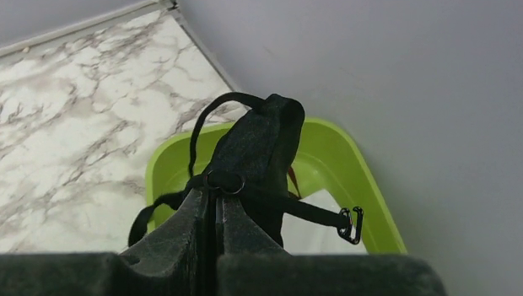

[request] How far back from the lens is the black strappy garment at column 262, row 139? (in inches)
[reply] roughly 5.9 inches
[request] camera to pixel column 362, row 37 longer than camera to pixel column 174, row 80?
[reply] no
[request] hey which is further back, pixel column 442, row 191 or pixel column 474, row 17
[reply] pixel column 442, row 191
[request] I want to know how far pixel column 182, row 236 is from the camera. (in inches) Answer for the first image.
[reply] roughly 3.5 inches
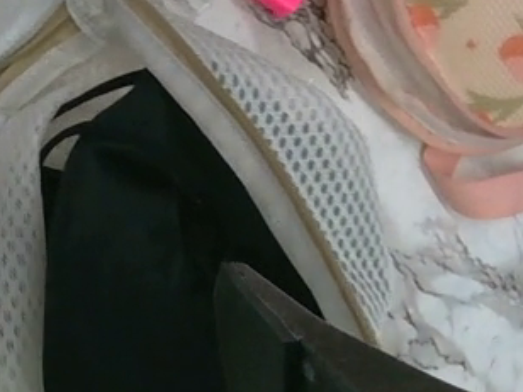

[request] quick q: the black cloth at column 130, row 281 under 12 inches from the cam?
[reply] yes
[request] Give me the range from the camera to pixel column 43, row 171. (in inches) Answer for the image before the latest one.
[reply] roughly 18.2 inches
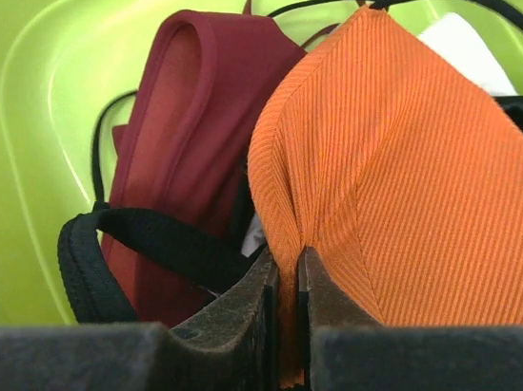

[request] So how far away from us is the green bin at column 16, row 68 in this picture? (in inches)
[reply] roughly 7.6 inches
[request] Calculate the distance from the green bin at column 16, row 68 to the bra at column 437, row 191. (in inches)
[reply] roughly 7.2 inches
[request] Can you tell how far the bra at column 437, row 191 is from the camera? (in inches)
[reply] roughly 5.2 inches
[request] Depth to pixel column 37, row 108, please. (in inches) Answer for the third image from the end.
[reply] roughly 19.7 inches
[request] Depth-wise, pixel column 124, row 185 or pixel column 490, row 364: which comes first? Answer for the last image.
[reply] pixel column 490, row 364
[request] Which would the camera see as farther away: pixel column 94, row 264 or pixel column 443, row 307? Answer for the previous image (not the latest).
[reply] pixel column 443, row 307
